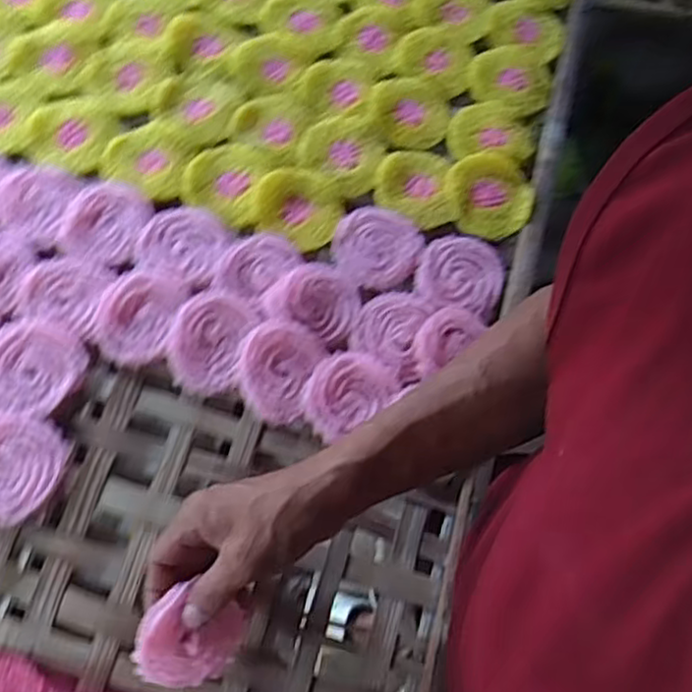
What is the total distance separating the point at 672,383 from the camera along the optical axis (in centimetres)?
25.7

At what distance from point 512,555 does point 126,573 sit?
272 millimetres

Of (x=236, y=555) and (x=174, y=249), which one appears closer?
(x=236, y=555)

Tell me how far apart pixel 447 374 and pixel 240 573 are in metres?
0.176

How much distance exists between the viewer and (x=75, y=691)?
475 millimetres

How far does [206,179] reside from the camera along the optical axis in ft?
1.998

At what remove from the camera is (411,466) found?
458 millimetres

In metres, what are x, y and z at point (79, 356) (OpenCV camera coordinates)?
(-0.200, 0.008, 0.538)

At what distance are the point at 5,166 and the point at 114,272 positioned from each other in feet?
0.465

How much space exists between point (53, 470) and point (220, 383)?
133mm

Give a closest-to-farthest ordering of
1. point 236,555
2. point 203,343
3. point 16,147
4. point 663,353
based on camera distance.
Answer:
point 663,353, point 236,555, point 203,343, point 16,147

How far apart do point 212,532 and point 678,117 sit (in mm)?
333

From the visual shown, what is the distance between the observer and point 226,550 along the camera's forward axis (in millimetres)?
426

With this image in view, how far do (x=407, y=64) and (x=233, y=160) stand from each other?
19.3cm

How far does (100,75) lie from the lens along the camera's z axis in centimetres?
64.2

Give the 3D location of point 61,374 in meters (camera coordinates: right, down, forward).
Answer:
(-0.212, 0.021, 0.535)

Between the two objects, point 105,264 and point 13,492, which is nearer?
point 13,492

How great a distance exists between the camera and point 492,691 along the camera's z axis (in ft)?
1.340

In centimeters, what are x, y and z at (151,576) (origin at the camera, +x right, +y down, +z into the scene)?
(-12.3, 14.6, 45.4)

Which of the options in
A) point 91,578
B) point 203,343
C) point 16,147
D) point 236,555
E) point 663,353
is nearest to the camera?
point 663,353

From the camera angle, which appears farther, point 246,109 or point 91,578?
point 246,109

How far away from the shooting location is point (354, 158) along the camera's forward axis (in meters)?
0.631

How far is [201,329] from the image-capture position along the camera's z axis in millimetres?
554
